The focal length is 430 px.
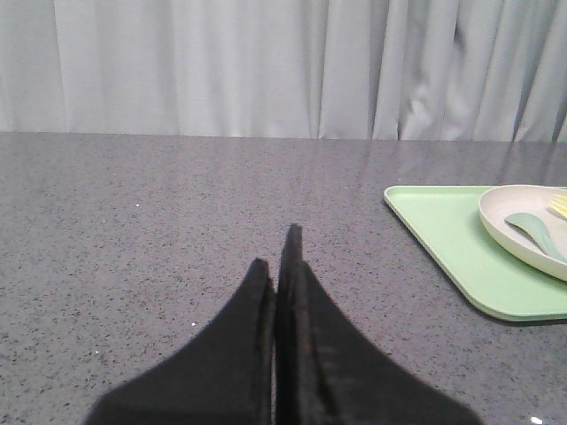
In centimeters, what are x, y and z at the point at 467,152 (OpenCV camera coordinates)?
(34.4, -7.5, 82.0)

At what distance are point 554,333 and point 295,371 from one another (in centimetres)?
37.9

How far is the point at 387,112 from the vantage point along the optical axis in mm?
836

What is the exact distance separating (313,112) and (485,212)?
0.38 metres

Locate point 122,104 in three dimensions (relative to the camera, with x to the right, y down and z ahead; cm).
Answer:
(-27.7, -15.2, 74.9)

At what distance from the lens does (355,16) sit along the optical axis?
74.5 cm

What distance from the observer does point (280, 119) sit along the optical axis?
2.651 feet

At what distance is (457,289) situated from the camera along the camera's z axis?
16.38 inches

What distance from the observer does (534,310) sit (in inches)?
15.58

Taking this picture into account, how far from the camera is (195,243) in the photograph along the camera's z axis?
459 mm

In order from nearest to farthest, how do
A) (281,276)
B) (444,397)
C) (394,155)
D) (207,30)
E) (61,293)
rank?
1. (444,397)
2. (281,276)
3. (61,293)
4. (207,30)
5. (394,155)

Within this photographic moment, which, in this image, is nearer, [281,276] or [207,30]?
[281,276]

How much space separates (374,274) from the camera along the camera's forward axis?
1.408 ft

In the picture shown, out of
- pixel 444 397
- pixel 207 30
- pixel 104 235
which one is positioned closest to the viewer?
pixel 444 397

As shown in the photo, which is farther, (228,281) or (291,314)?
(228,281)

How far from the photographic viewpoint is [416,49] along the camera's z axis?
0.81 m

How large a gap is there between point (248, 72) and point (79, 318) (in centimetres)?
52.9

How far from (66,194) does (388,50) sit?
1.888ft

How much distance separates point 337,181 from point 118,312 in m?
0.37

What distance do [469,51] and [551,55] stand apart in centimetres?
17.2

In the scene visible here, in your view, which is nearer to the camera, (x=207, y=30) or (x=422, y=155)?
(x=207, y=30)

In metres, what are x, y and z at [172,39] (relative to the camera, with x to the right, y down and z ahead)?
(-0.184, -0.253, 0.719)

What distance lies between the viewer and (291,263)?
0.384 feet
